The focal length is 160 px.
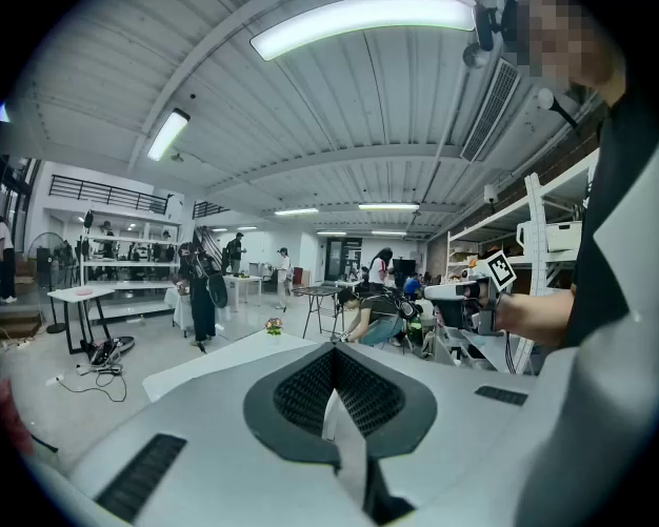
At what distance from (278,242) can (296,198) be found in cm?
157.2

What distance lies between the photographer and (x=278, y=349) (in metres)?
0.806

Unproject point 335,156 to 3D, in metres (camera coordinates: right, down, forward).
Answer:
(0.082, -1.603, 2.102)

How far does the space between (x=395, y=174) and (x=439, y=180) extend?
87.0 cm

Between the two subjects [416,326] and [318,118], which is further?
[416,326]

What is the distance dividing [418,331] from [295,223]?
4.242 metres

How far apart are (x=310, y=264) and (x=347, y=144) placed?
3559 millimetres

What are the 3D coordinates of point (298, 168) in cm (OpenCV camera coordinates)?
(-50.9, -154.8, 234.5)

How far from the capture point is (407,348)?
226.8cm

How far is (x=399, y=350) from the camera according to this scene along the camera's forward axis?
7.229 ft

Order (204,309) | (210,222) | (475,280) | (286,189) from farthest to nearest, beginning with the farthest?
1. (210,222)
2. (286,189)
3. (204,309)
4. (475,280)

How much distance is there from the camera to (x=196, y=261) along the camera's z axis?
1.687m

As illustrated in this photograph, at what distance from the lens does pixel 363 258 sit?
4839 millimetres

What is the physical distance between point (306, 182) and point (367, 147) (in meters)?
1.658

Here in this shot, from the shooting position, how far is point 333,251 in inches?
190.62

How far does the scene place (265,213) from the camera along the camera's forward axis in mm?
5024

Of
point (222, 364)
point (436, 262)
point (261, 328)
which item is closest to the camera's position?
point (222, 364)

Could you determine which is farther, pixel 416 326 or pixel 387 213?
pixel 387 213

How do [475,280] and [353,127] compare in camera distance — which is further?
[353,127]

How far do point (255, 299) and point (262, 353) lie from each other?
169.64 inches

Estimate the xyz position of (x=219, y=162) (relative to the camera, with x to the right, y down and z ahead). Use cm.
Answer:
(-204.2, -187.6, 231.5)

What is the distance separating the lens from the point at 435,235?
13.991 feet

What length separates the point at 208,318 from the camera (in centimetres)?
186.6
